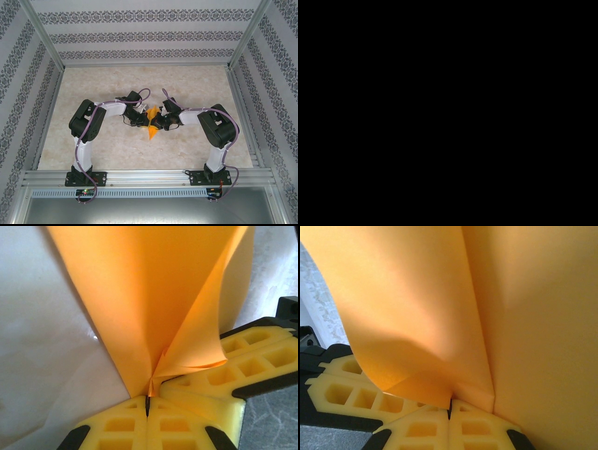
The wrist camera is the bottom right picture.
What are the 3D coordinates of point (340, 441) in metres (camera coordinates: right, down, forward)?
(-0.042, 0.039, 0.070)

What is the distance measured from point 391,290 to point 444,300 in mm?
18

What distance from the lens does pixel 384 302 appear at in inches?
2.46

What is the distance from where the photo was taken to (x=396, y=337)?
2.72 inches

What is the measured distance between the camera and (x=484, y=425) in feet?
0.23

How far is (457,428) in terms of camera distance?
6.4 centimetres

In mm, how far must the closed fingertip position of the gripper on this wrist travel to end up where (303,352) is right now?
82

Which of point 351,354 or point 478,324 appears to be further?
point 351,354

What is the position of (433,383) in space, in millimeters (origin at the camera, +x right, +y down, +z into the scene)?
(-7, 19, 80)

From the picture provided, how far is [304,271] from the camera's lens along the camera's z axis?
281mm

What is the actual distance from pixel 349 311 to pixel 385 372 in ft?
0.09

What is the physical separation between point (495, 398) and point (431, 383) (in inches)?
1.08

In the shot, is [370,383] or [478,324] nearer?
[478,324]

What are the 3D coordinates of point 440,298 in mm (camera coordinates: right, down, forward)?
(-3, -14, 61)

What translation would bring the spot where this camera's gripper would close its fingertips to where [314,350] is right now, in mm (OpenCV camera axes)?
(-72, -30, 4)

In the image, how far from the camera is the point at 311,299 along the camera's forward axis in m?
0.35

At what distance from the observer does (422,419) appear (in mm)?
71

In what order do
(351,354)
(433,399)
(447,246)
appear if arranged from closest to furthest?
(447,246) < (433,399) < (351,354)

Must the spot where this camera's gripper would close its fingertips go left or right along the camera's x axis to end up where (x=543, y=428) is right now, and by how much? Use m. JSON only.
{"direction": "right", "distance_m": 0.031}

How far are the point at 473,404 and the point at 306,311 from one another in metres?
0.63

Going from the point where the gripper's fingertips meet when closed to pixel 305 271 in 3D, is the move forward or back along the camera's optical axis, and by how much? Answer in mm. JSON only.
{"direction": "forward", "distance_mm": 179}

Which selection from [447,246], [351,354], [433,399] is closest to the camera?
[447,246]

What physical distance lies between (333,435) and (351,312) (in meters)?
0.05

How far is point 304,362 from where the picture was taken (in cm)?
8.8

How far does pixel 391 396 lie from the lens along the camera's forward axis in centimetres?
8.8
